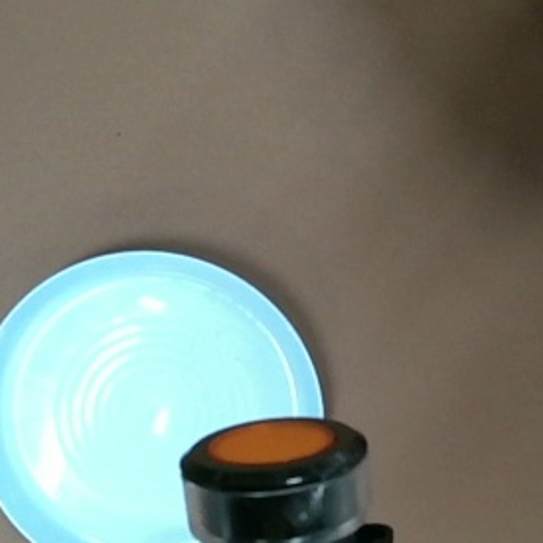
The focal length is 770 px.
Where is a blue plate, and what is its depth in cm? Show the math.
Pixel: (133, 354)
Endpoints: (31, 539), (232, 275)
Span in the image = √((232 − 31)² + (539 − 275)²) = 332 px
Actual span ≈ 18.1 cm
Distance from the camera = focal length × actual span ÷ span in the image = 770 × 18.1 ÷ 332 = 42.0 cm
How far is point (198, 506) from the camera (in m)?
0.136
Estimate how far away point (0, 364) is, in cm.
40.1
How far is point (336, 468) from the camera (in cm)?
13.5
